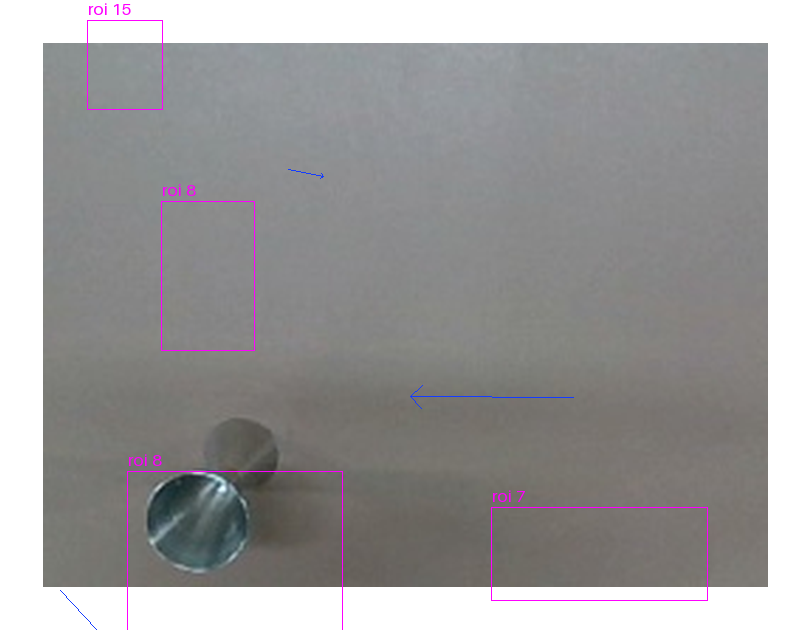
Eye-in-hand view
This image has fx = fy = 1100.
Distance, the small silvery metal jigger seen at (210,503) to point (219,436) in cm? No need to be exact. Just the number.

10

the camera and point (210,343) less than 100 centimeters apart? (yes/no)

Yes

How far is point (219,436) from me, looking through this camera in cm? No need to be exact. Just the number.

61

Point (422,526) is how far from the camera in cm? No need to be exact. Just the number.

62

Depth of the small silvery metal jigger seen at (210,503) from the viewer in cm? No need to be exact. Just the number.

51

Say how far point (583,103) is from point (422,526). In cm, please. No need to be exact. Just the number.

25

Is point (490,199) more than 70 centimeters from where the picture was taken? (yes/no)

No

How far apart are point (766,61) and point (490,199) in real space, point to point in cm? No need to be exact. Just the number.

16

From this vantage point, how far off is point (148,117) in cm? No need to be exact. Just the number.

59

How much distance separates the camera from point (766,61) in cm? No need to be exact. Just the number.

58

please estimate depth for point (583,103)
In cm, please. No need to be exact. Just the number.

58

